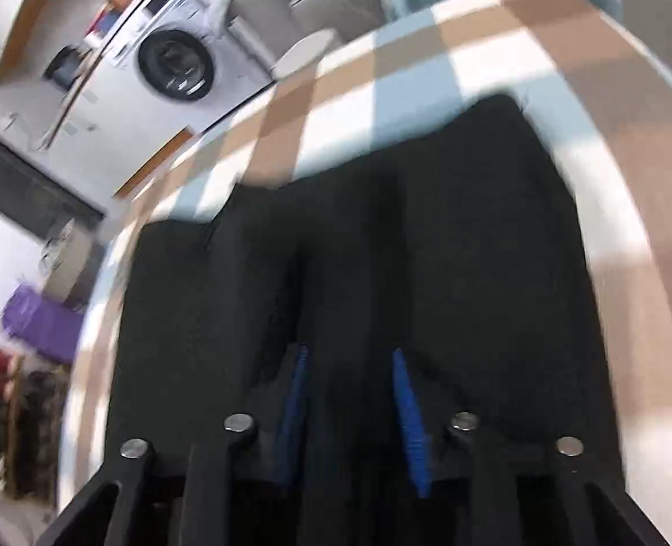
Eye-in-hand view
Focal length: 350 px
Work out how far the surface at (201, 395) is from the camera's viewpoint. -> 17.0 cm.
Give me the range from the camera to the surface at (81, 221). -> 279.8 cm.
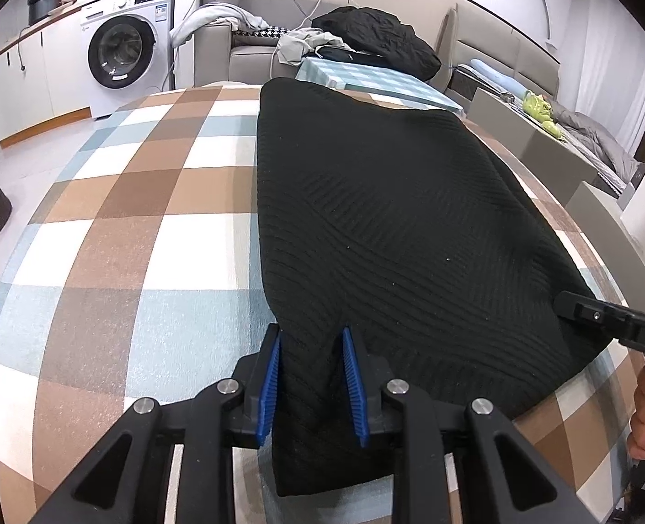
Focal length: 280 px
Work out how far the surface at (392, 60) is from the camera's viewpoint. -> 156.6 cm.
Give me the range from the camera to the surface at (239, 27). -> 136.8 cm.
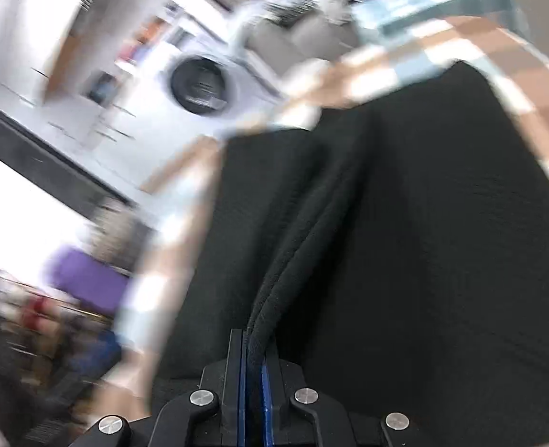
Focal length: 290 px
Work out how far the surface at (438, 303) is from the camera's viewpoint. -> 14.4 cm.
Give me the range from the camera to the surface at (386, 62). -> 37.1 cm.
